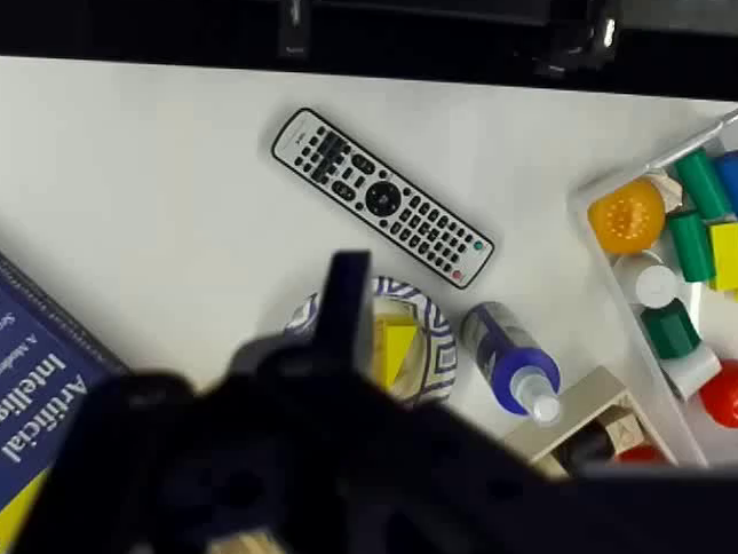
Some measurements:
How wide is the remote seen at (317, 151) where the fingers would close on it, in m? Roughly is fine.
Something like 0.05 metres.
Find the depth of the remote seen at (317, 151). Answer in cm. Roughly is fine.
70 centimetres.
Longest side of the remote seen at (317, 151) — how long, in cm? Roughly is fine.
Roughly 21 centimetres at its longest.
